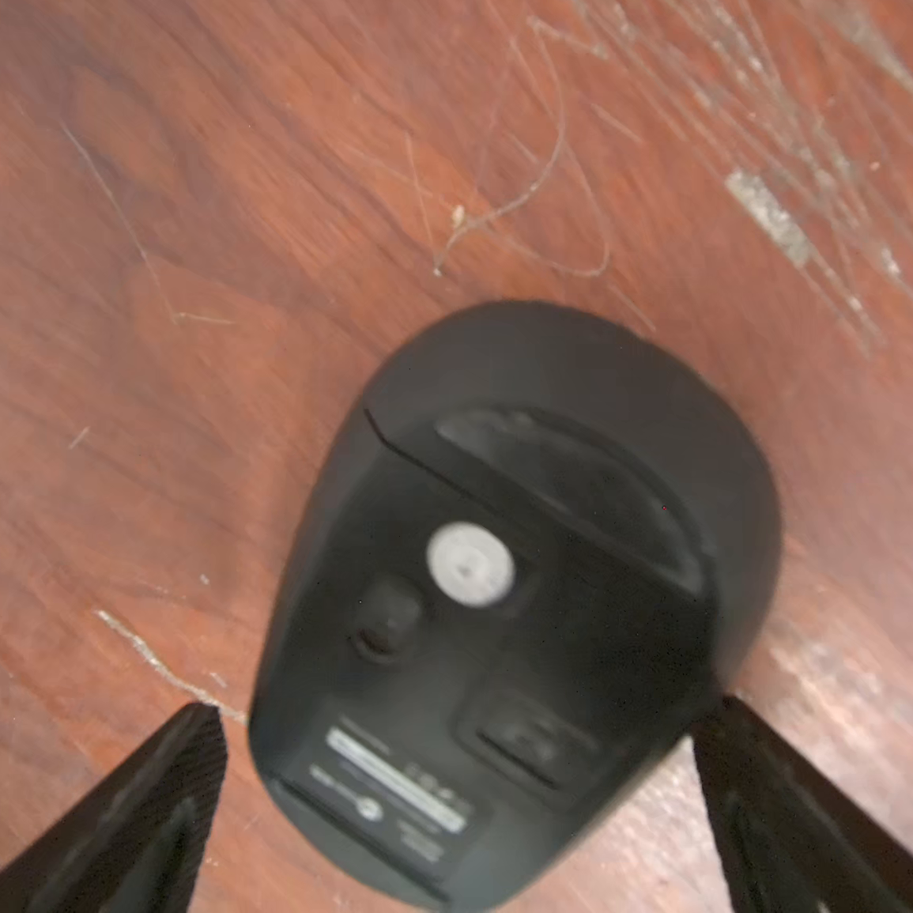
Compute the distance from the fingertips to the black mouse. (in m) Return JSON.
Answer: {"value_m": 0.043}
